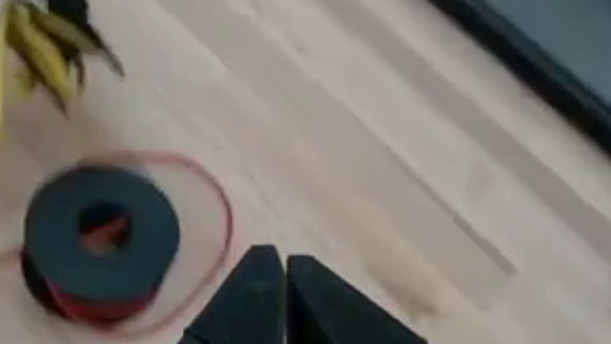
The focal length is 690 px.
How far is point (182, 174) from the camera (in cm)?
36.3
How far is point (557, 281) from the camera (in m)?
0.395
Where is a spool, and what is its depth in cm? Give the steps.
Position in the image: (102, 220)
Opposite edges: (92, 321), (110, 168)
Apparent span = sqrt((110 - 92)**2 + (321 - 168)**2) = 154 px
Real span ~ 6.8 cm
Distance = focal length * real span / apparent span = 690 * 6.8 / 154 = 30.5 cm
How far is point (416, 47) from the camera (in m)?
0.473
